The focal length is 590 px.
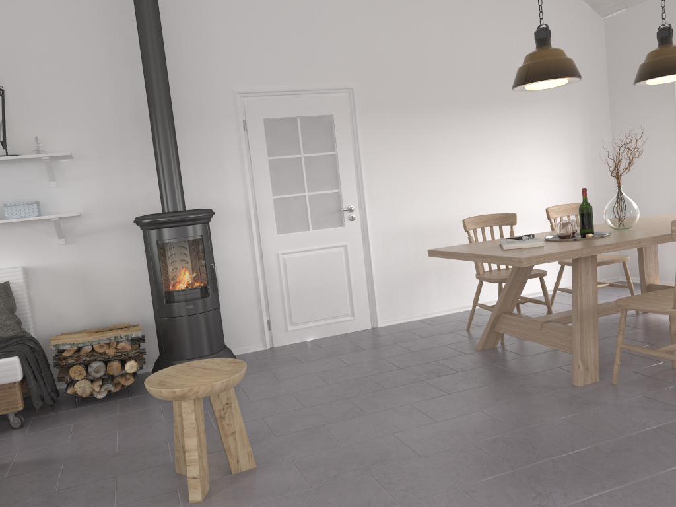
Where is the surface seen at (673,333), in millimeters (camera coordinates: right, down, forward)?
(1864, 442, 3251)

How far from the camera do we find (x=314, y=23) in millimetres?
4788

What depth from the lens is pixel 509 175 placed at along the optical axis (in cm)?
551

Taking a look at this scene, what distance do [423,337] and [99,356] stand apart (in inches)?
93.2

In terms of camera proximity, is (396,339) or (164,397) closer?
(164,397)

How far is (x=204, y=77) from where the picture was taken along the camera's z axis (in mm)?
4511

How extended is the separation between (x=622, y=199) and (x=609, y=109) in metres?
2.53

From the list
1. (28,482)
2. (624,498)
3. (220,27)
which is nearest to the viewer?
(624,498)

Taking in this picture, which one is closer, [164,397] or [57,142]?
[164,397]

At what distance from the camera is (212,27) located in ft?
14.8

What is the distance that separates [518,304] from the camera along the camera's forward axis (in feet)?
14.7

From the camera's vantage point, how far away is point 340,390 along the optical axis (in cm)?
355

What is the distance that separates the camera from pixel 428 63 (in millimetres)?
5161

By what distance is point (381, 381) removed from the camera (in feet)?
11.9

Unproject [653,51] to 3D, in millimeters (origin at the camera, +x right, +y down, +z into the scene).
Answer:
(2099, -1345, 3891)

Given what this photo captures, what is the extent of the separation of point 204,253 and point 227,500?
202cm

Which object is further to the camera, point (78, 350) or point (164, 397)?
point (78, 350)

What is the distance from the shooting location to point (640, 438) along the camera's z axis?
2506 mm

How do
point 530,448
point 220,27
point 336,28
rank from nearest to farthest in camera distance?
point 530,448 → point 220,27 → point 336,28

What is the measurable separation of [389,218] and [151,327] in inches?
85.2

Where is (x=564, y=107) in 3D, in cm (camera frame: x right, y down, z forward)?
(220, -141, 569)

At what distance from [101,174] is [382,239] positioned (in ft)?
7.60

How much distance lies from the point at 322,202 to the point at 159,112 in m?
1.53
